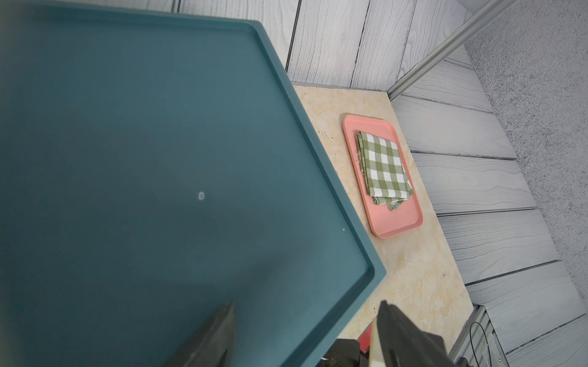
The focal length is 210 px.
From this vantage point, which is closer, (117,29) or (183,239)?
(183,239)

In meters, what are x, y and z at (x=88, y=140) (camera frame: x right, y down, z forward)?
(-0.103, -0.024, 0.100)

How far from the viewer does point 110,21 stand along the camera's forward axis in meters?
0.129

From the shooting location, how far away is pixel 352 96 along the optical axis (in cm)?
58.5

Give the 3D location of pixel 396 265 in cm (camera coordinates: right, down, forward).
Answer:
(23.1, 16.4, 49.3)

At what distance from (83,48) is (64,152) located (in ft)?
0.212

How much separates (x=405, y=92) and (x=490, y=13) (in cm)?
24.1

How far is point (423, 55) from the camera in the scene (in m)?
0.597

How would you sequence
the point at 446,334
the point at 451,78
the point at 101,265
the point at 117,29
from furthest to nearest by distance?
the point at 451,78
the point at 446,334
the point at 117,29
the point at 101,265

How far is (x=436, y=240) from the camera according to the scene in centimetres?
61.4

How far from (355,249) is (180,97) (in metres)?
0.150

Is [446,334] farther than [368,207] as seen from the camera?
Yes

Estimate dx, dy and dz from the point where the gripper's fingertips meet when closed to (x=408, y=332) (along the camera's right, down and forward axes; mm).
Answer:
(38, -5, -23)

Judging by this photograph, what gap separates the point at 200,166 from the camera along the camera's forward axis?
0.387 feet

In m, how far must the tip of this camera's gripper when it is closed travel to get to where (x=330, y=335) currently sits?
0.035

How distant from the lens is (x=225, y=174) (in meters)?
0.122

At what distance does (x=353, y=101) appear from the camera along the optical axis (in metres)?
0.584

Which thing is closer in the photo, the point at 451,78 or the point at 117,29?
the point at 117,29

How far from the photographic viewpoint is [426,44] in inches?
22.20

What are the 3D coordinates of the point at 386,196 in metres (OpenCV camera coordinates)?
(0.218, 0.011, 0.517)

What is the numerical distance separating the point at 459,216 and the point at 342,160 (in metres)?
0.454

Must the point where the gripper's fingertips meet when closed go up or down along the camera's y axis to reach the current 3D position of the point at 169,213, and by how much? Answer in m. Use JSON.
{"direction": "up", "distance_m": 0.041}

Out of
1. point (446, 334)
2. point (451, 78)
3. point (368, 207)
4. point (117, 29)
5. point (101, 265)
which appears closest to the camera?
point (101, 265)

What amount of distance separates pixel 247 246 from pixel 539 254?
0.787 meters

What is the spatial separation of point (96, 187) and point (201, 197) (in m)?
0.044

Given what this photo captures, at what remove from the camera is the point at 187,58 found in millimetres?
142

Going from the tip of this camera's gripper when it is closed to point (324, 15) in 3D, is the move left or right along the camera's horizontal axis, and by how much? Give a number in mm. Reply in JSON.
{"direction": "right", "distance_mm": 47}
